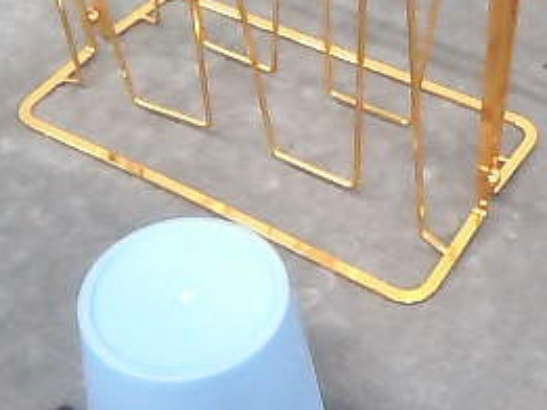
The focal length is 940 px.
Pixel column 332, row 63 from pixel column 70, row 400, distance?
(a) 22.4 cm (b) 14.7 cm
(a) 22.4 cm
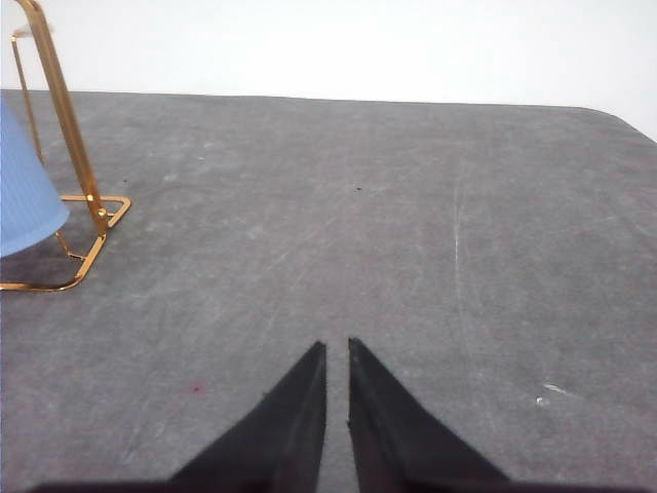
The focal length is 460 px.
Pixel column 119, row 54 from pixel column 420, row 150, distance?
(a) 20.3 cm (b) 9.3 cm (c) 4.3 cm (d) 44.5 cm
(d) 44.5 cm
